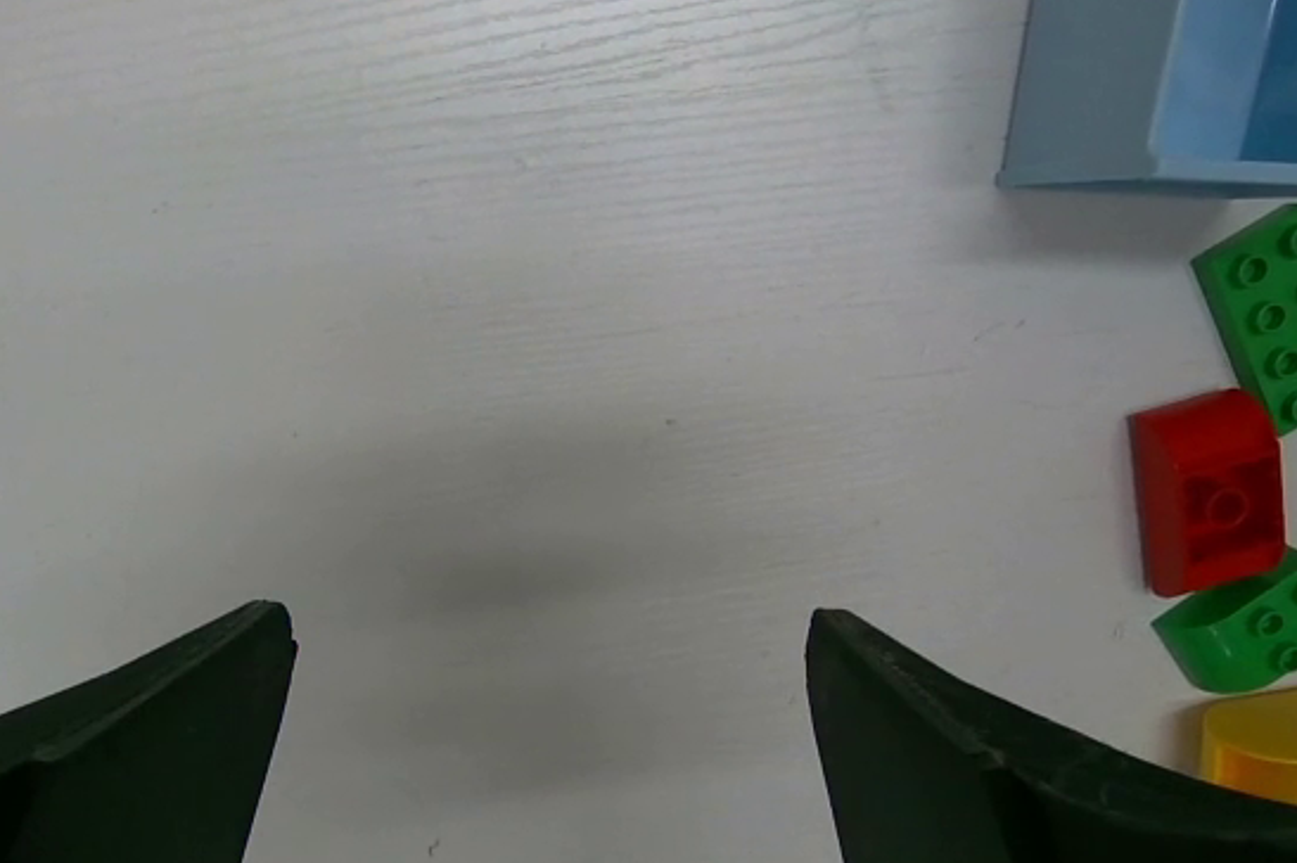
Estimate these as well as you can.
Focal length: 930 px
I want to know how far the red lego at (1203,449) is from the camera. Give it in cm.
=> It's roughly 27.6 centimeters from the lens.
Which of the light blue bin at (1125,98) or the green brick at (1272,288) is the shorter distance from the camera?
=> The light blue bin sits closer.
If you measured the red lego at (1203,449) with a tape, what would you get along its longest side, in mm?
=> 59 millimeters.
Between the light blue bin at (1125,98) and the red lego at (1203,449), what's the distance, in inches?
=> They're about 4.6 inches apart.
